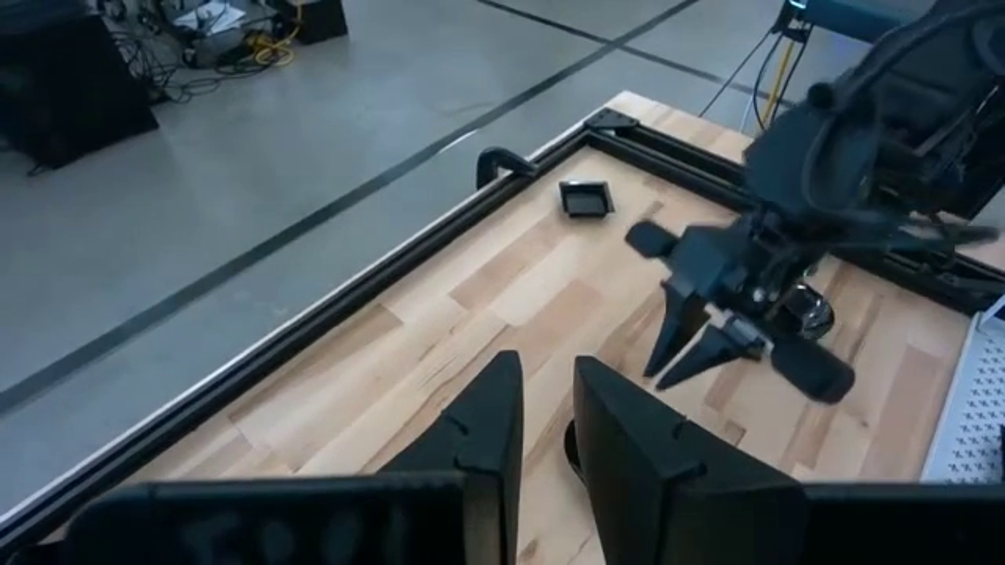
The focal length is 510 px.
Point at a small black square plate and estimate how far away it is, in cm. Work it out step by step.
Pixel: (588, 203)
Opposite edges: (561, 199), (610, 199)
Span in pixels = 610 - 561 = 49 px
Actual span ~ 6.0 cm
Distance from the camera = focal length * actual span / span in pixels = 510 * 6.0 / 49 = 62.4 cm
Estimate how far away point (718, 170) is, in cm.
68.5
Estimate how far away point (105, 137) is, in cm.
219.0
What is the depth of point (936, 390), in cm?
46.9
